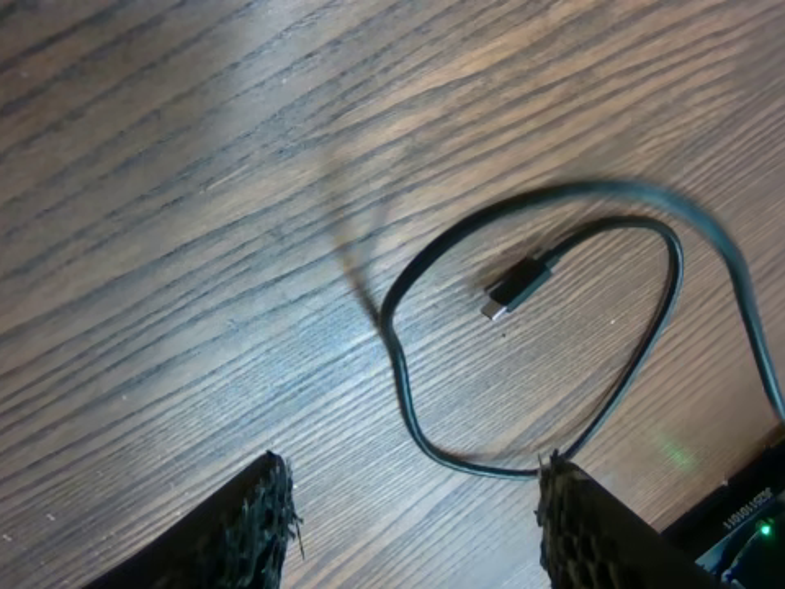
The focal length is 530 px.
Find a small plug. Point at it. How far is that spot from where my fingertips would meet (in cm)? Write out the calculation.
Where the fingertips would meet: at (419, 483), depth: about 9.5 cm
Small plug: at (525, 277), depth: about 20.6 cm
Ahead = object depth - fingertip depth = 20.6 - 9.5 = 11.1 cm
Right of the fingertips: about 4.0 cm
Down from the fingertips: about -4.1 cm
Straight-line distance = sqrt(ahead^2 + right^2 + down^2) = sqrt(11.1^2 + 4.0^2 + (-4.1)^2) = 12.5 cm
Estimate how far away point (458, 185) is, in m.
0.18
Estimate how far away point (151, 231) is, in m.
0.14
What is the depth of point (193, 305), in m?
0.16
